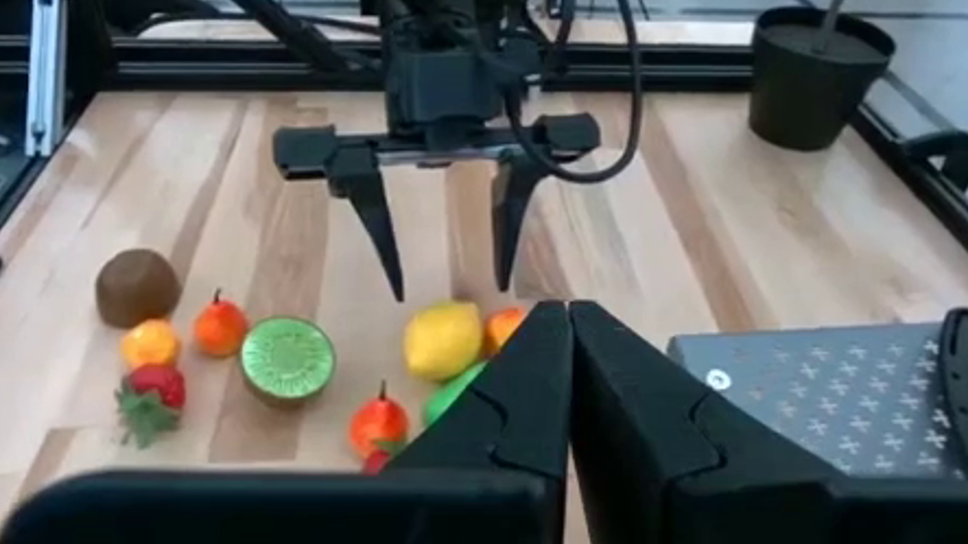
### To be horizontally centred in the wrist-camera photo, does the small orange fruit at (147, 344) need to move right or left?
right

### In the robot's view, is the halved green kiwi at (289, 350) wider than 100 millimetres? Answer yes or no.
no

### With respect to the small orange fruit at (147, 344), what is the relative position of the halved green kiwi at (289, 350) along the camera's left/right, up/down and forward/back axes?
82 millimetres to the right, 2 millimetres down and 6 millimetres back

